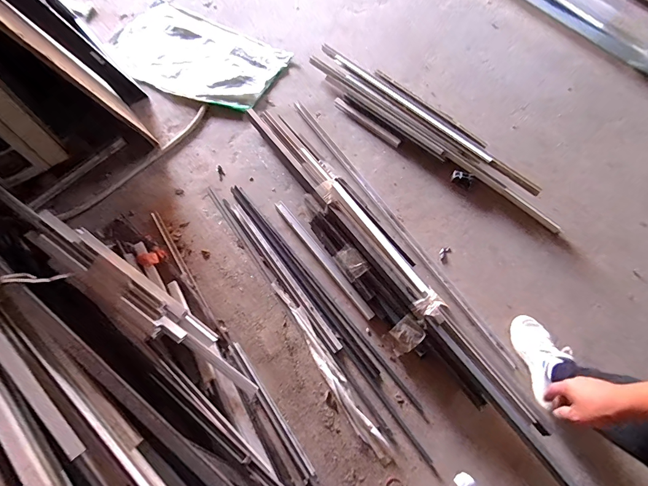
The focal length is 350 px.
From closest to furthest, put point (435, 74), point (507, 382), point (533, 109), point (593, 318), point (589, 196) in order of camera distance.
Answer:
point (507, 382) < point (593, 318) < point (589, 196) < point (533, 109) < point (435, 74)

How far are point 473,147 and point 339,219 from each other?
0.625 metres

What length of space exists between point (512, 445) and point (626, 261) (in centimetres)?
78.6

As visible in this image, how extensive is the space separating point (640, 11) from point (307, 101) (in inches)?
75.68

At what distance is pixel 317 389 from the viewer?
1.028 meters

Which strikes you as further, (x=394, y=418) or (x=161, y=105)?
(x=161, y=105)

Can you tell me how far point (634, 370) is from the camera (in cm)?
106.6

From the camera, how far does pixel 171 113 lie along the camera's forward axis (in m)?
1.486

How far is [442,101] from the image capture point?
155.8 cm

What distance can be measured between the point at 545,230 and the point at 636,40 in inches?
50.89

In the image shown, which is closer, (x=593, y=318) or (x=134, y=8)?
(x=593, y=318)

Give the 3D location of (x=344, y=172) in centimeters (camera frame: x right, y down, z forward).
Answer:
(8.2, -27.2, 136.4)

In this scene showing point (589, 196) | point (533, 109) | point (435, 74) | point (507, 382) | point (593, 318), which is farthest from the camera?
point (435, 74)

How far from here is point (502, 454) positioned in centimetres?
99.7

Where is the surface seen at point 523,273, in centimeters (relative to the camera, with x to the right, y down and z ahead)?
(70.4, 10.9, 122.3)

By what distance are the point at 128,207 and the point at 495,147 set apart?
1.473 meters

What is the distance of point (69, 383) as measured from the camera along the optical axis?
0.832 meters

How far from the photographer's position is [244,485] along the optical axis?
84.9 cm

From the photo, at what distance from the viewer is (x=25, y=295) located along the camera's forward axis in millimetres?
892

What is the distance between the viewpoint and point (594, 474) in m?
0.969

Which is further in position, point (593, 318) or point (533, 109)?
point (533, 109)

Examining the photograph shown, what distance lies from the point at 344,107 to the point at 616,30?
151.0 centimetres

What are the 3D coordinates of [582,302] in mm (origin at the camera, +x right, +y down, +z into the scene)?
(893, 206, 1187)
